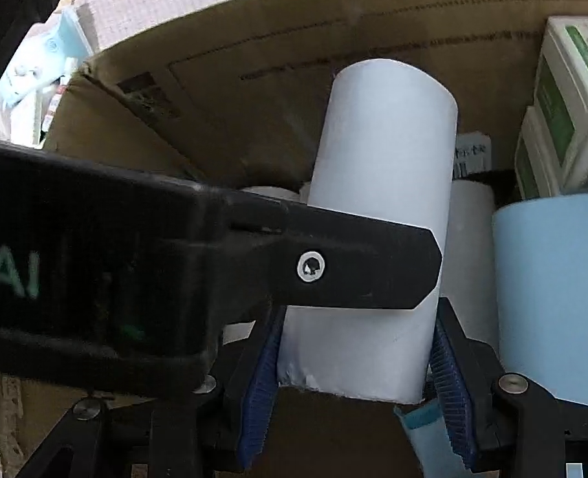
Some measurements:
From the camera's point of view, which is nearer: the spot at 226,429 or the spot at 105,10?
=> the spot at 226,429
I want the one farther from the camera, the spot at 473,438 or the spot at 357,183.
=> the spot at 357,183
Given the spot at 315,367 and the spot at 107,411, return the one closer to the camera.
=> the spot at 107,411
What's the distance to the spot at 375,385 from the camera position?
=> ~10.1 cm
